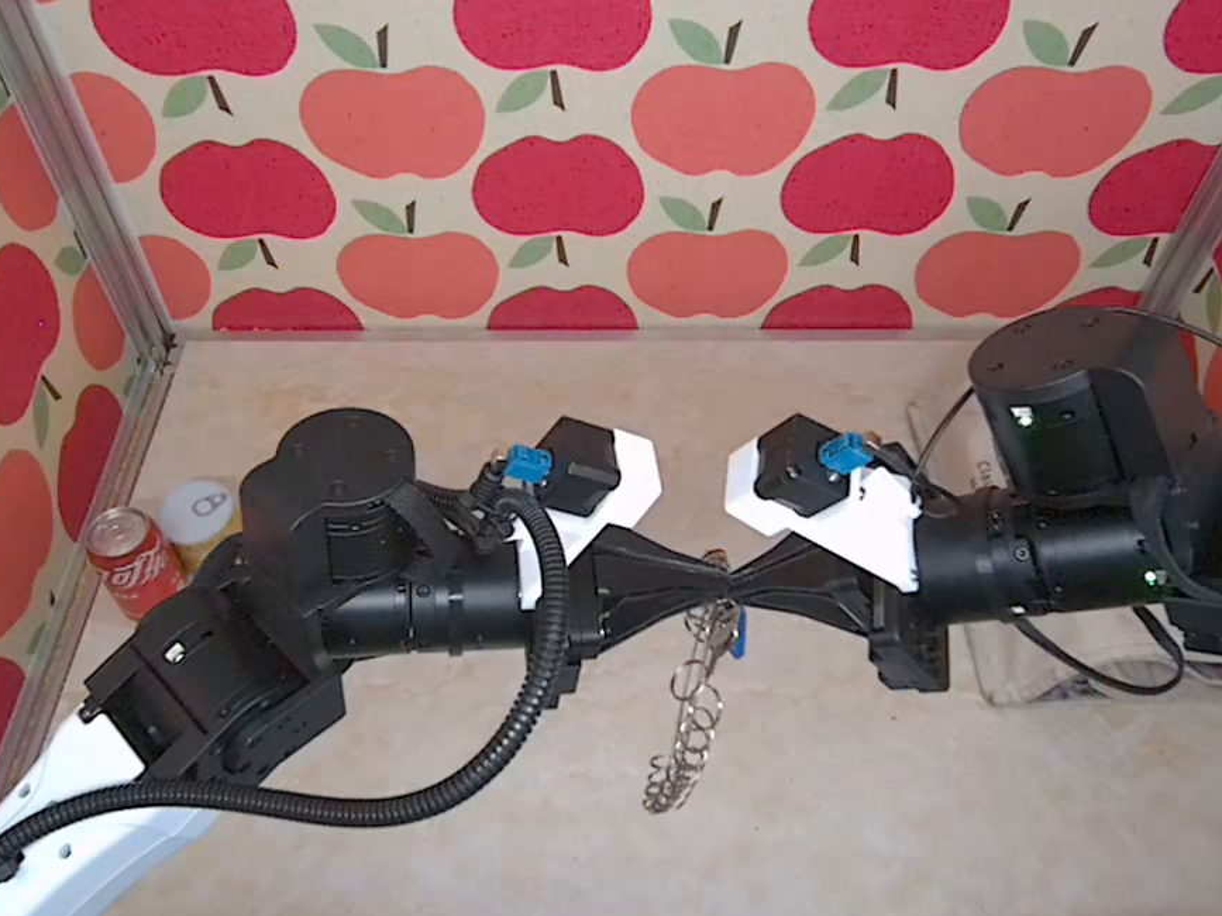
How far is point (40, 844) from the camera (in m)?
0.40
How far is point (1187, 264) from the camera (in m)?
1.15
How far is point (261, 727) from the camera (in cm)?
42.2
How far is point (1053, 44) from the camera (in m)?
1.00
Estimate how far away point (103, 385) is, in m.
1.20
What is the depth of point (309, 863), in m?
0.85
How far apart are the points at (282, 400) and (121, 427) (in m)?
0.21
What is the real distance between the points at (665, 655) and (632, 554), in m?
0.06
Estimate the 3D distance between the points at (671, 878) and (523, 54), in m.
0.77
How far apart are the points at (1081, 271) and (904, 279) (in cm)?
20.5
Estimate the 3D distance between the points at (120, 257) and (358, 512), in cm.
91.0
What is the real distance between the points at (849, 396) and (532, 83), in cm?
49.6
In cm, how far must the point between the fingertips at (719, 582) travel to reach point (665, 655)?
4.6
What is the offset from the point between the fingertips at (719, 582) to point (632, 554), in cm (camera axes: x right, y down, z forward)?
-4.5, -1.7, -2.5
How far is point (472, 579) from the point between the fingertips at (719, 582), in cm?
12.9
